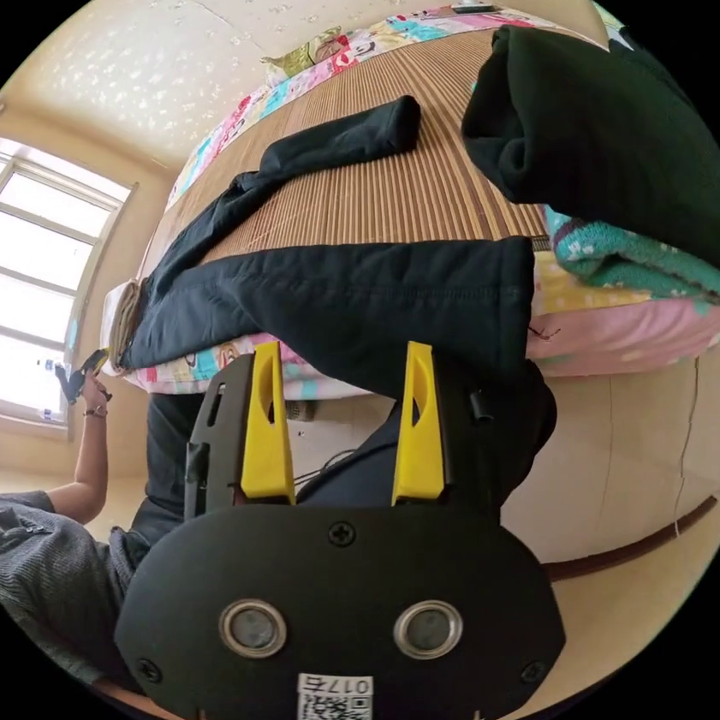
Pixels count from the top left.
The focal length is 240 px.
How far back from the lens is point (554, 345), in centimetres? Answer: Its depth is about 16.0 cm.
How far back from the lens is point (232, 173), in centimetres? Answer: Its depth is about 47.6 cm.
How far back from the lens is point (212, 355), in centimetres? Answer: Its depth is about 32.7 cm.
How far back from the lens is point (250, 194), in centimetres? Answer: Its depth is about 34.7 cm.
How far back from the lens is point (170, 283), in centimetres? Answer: Its depth is about 42.9 cm.
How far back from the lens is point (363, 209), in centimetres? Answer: Its depth is about 24.6 cm.
